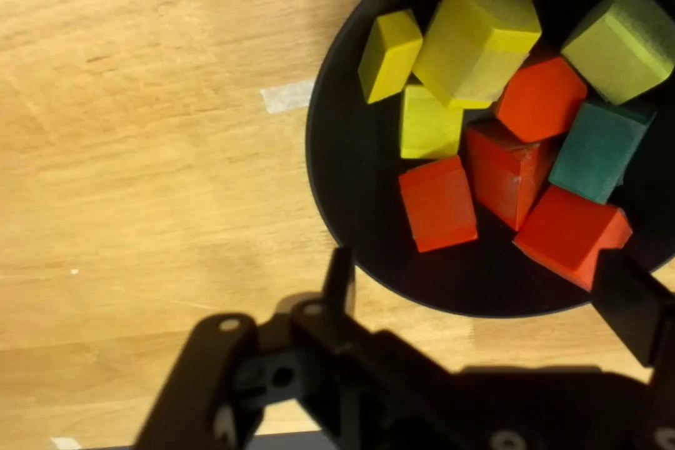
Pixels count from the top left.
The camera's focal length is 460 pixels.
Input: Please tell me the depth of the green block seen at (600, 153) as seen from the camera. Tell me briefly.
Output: 0.200 m or so.
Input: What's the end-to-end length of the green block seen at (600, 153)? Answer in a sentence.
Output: It's 0.042 m long.
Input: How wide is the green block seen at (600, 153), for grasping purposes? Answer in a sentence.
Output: It measures about 0.028 m.
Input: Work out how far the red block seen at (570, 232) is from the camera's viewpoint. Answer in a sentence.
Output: That's 0.213 m.
